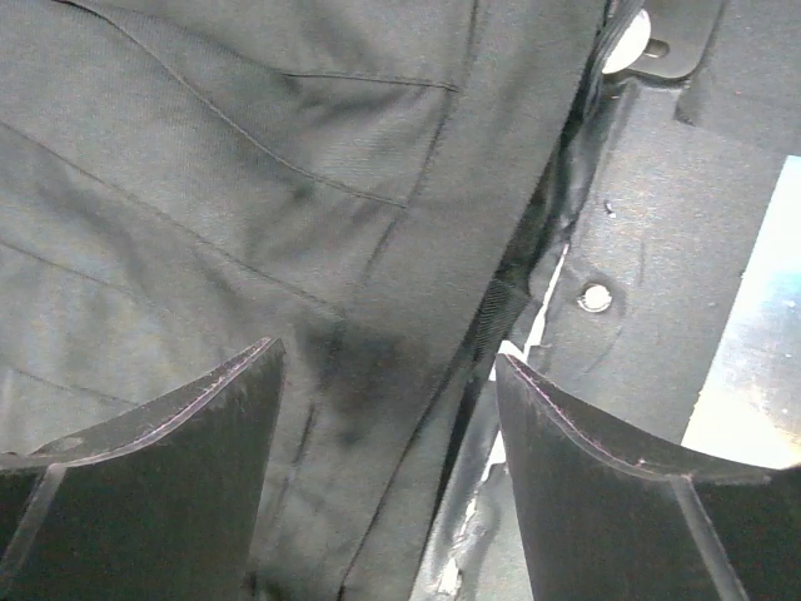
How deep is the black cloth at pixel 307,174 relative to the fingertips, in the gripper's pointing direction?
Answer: 60 millimeters.
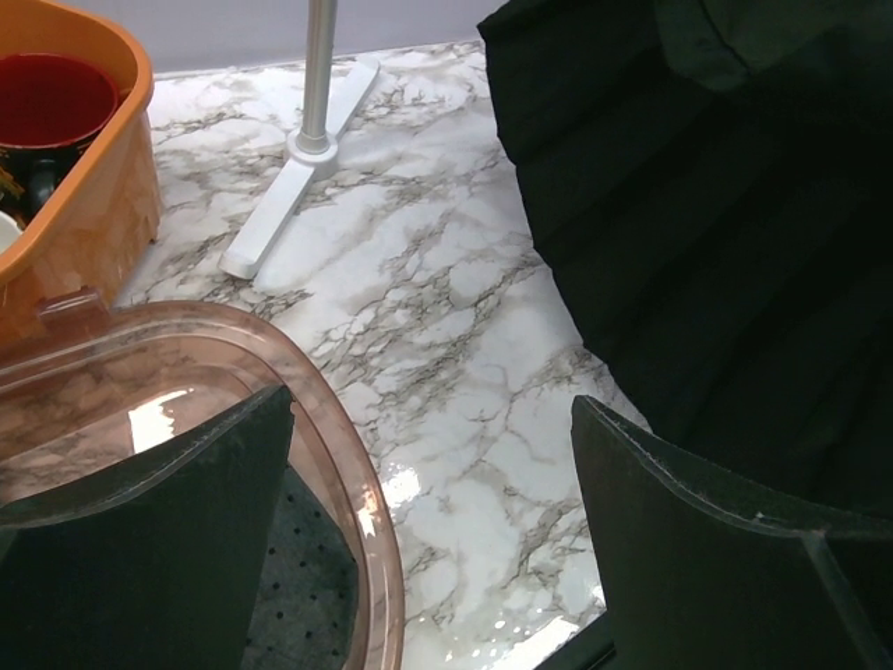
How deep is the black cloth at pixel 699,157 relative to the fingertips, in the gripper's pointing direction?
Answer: 274 millimeters.
